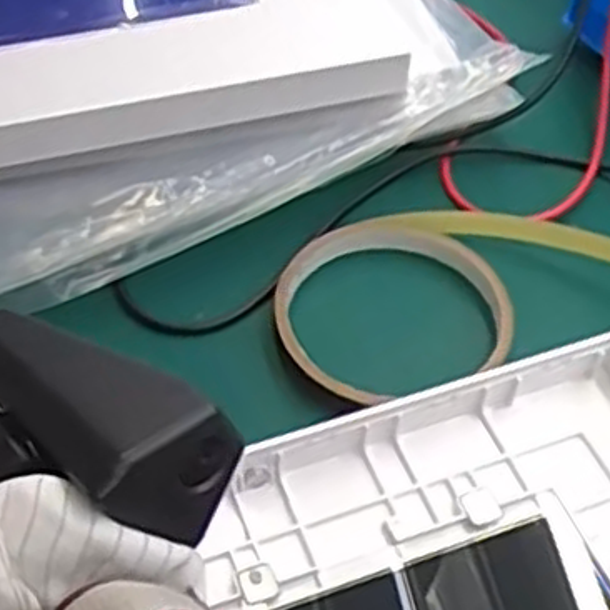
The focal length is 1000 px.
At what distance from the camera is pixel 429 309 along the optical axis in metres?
0.39

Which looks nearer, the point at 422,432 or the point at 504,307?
the point at 422,432

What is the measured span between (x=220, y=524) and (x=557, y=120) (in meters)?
0.23

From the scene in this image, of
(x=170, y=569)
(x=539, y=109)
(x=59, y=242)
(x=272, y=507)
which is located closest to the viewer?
(x=170, y=569)

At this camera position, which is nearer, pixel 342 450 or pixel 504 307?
pixel 342 450

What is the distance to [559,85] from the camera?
41.8cm

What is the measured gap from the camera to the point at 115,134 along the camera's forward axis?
36.9 centimetres

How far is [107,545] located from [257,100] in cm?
23.0

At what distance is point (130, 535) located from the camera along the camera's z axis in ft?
0.61

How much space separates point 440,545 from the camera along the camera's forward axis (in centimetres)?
30.0

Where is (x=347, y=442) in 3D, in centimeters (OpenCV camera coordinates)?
(1.3, 4.2, 31.4)

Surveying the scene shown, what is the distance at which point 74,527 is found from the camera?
18.3 centimetres

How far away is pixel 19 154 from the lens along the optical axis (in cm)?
36.4

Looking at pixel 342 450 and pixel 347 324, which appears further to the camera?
pixel 347 324

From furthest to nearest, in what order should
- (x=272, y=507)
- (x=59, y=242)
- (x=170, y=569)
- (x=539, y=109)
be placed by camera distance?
(x=539, y=109), (x=59, y=242), (x=272, y=507), (x=170, y=569)

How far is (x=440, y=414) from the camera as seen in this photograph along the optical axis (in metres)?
0.32

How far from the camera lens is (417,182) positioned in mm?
421

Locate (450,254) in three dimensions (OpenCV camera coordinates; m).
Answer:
(0.056, -0.020, 0.388)

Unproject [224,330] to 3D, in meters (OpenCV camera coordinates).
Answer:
(-0.030, 0.009, 0.367)

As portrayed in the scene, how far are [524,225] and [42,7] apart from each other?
0.22m

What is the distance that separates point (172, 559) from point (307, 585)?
0.341ft

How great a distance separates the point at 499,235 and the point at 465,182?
4.4 centimetres
